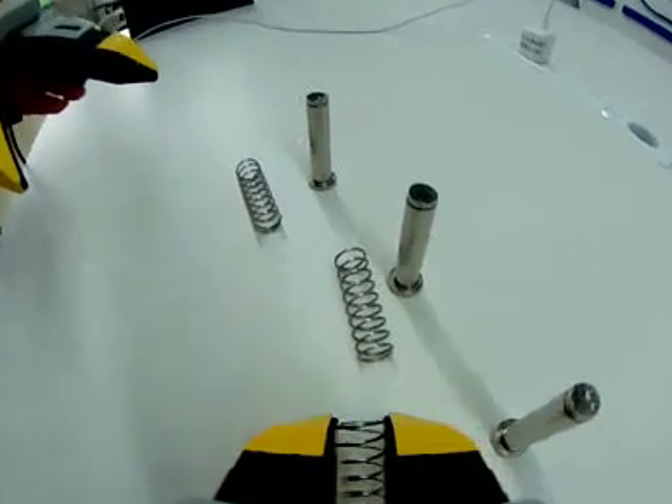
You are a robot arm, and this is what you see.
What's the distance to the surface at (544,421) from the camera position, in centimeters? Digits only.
9.0
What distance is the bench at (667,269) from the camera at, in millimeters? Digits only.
167
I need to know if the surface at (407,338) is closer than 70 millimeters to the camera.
nope
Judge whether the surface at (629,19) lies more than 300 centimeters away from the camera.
nope
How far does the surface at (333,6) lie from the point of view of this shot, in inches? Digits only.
19.2
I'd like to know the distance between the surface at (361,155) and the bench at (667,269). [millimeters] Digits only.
226
